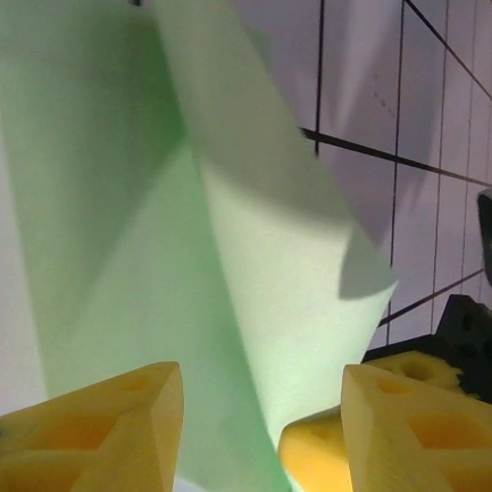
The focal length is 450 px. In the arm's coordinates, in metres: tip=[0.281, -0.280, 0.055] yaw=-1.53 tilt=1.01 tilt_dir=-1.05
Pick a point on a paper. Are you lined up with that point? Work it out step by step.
Paper: pixel (191, 239)
Going straight down, the gripper lands at: (119, 343)
Gap right in the picture ≈ 0.027 m
Gap up in the picture ≈ 0.026 m
Picture right, in the arm's axes = (cos(yaw), sin(yaw)) = (cos(-1.53), sin(-1.53)) = (0.041, -0.999)
Picture up, in the arm's axes = (-sin(yaw), cos(yaw)) = (0.999, 0.041)
Move = gap right · picture right + gap up · picture up = 0.027 · (0.041, -0.999) + 0.026 · (0.999, 0.041) = (0.027, -0.026) m
Goal = tip + move = (0.281, -0.280) + (0.027, -0.026) = (0.308, -0.306) m
Distance to move = √(0.027² + (-0.026)²) = 0.037 m
Lined up (within 0.02 m)? 0.037 ≥ 0.02, so no
